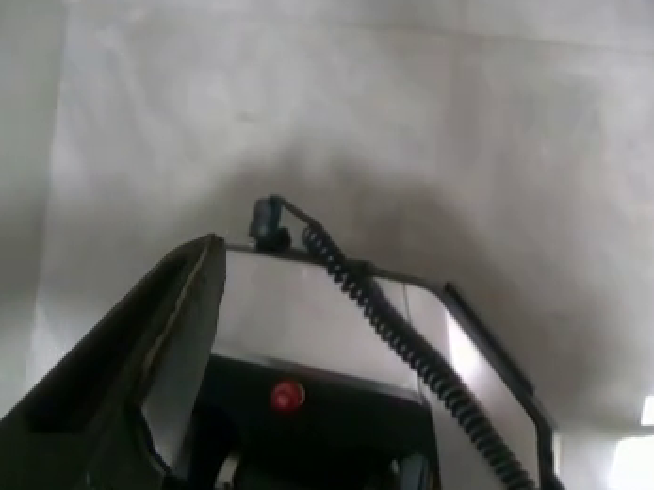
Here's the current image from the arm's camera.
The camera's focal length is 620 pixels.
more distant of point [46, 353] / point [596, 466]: point [46, 353]
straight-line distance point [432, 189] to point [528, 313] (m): 0.191
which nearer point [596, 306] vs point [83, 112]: point [596, 306]
